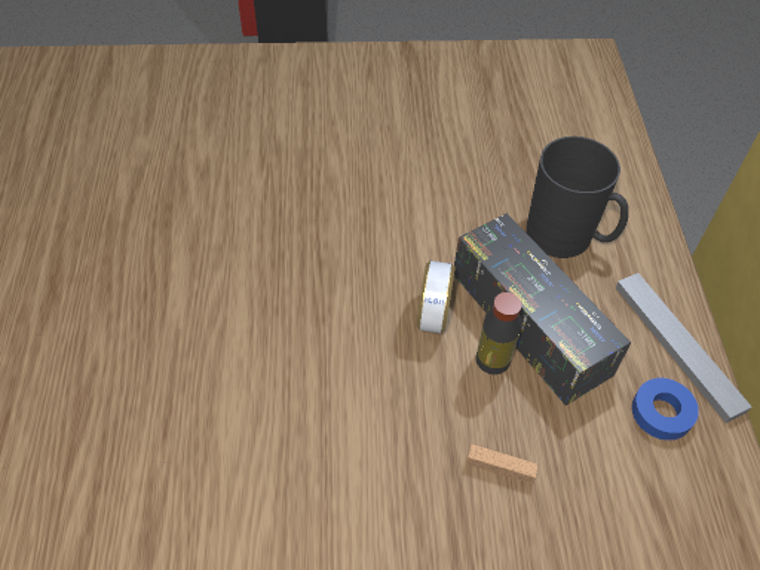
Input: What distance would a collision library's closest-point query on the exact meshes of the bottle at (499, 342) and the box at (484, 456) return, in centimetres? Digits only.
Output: 10
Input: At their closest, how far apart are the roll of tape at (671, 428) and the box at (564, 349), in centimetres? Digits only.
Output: 3
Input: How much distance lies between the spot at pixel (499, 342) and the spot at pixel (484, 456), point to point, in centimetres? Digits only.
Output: 13
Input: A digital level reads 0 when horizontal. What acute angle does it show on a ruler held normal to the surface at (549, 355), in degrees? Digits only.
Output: 0
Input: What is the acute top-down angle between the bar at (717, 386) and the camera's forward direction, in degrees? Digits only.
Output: 28
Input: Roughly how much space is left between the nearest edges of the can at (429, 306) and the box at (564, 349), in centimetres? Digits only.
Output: 2
